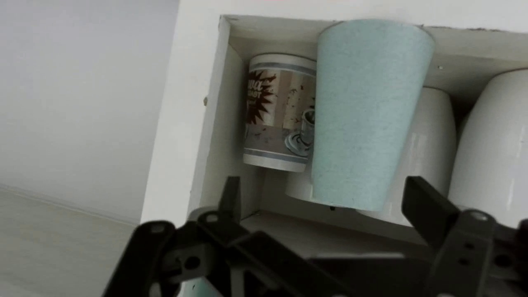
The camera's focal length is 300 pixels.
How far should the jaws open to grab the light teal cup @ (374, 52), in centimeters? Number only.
7.0
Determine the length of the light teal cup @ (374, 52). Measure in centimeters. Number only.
13.2
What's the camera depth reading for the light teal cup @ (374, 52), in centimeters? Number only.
20.5
